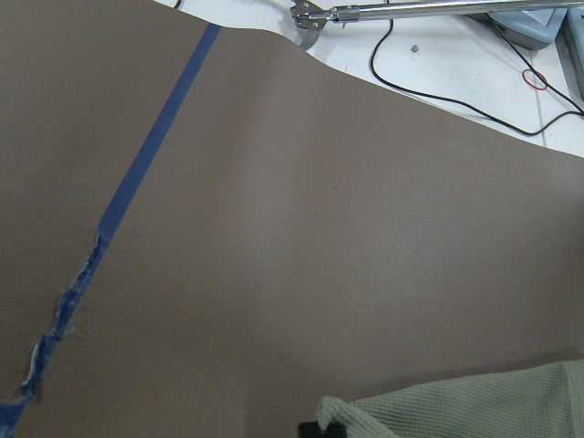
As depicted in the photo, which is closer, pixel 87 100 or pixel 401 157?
pixel 87 100

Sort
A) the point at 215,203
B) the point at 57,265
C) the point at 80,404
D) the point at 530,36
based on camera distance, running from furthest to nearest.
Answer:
1. the point at 530,36
2. the point at 215,203
3. the point at 57,265
4. the point at 80,404

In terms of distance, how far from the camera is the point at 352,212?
279 mm

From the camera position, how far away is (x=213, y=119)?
28.7cm

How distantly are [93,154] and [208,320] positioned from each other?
0.397ft

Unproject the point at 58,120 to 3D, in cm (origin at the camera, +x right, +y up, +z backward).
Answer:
(-14.1, 6.1, -25.6)

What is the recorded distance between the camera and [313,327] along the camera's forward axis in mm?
233

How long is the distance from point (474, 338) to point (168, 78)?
263 mm

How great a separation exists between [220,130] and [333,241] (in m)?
0.106

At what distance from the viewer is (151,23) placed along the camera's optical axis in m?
0.317

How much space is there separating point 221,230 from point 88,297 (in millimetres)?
77

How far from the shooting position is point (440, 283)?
10.61 inches

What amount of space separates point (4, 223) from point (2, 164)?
3.7cm

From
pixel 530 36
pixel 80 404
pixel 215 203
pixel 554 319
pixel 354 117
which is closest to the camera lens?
pixel 80 404

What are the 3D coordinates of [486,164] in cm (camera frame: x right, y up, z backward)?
(15.5, 4.5, -33.8)

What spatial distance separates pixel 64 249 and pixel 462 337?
22.9 cm

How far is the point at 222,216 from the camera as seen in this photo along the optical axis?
253 mm

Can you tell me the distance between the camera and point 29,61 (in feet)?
0.890

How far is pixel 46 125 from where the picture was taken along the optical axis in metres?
0.252

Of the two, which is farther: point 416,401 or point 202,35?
point 202,35

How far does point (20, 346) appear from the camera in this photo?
0.633 ft

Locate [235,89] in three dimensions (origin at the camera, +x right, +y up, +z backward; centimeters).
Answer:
(-4.1, 9.5, -30.6)

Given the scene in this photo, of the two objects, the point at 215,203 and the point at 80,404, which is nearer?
the point at 80,404
